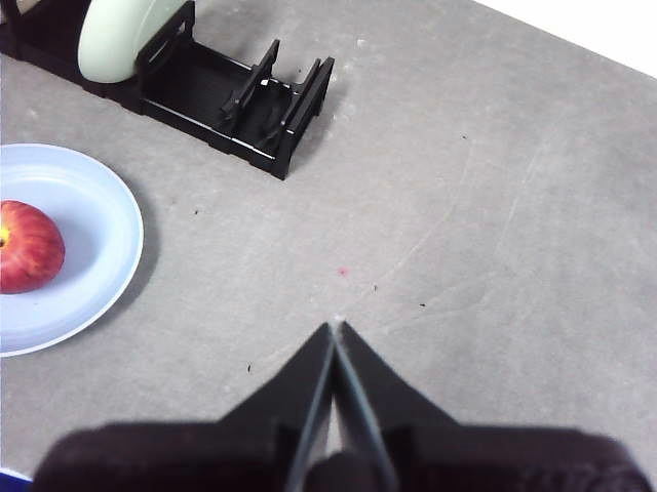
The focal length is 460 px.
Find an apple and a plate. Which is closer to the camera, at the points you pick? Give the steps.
Apple: at (30, 247), depth: about 35.6 cm
Plate: at (93, 227), depth: about 43.7 cm
Depths: 35.6 < 43.7
Answer: apple
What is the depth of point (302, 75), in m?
0.587
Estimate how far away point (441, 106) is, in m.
0.620
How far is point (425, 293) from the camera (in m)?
0.492
